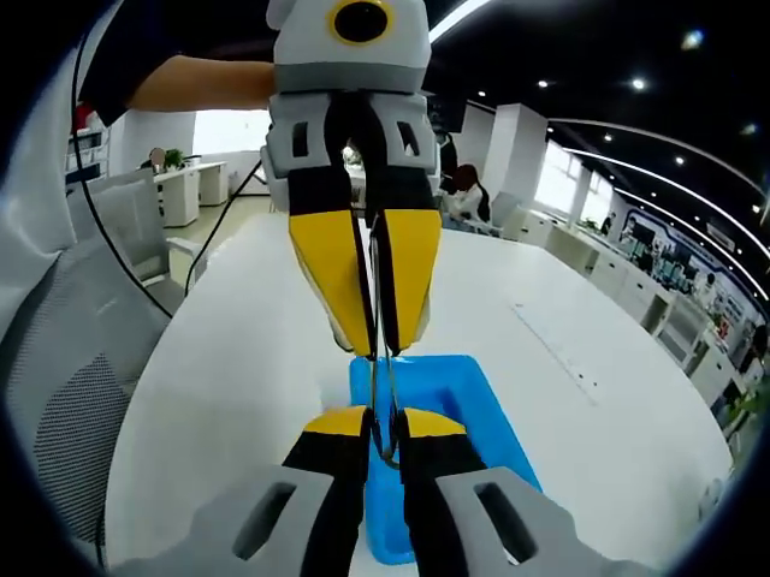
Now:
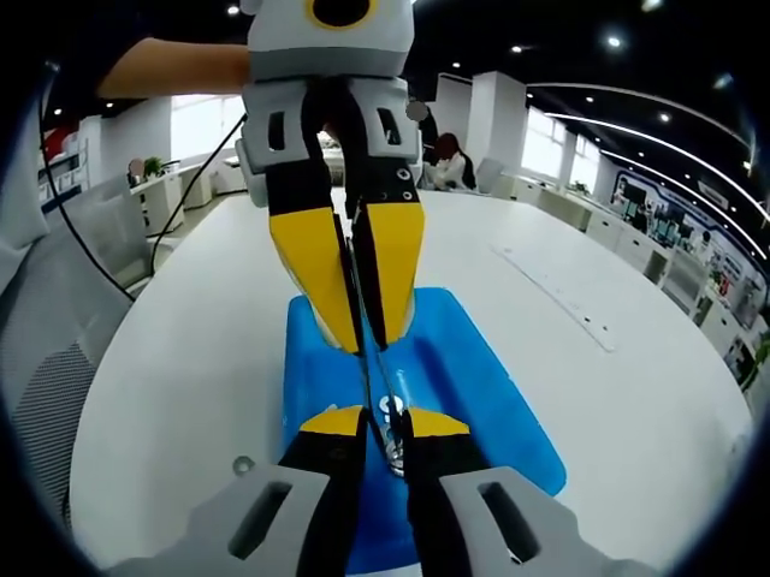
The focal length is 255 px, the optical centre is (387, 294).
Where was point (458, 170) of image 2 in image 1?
[475, 201]
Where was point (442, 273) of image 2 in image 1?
[460, 326]
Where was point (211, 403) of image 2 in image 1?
[267, 434]
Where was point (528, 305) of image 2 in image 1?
[530, 361]
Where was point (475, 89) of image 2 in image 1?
[498, 120]
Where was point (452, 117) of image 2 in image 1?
[474, 147]
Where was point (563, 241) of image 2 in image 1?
[569, 291]
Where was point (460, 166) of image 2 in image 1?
[476, 198]
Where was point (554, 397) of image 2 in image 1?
[542, 442]
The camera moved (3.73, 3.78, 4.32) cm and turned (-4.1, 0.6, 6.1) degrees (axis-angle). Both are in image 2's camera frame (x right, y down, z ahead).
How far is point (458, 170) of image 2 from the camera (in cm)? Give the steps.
Same point in image 1: (475, 201)
Lens distortion: too large to triangulate
Depth ≈ 201.4 cm
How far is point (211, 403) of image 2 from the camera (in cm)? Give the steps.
Same point in image 1: (267, 434)
Lens distortion: too large to triangulate
Depth ≈ 14.2 cm
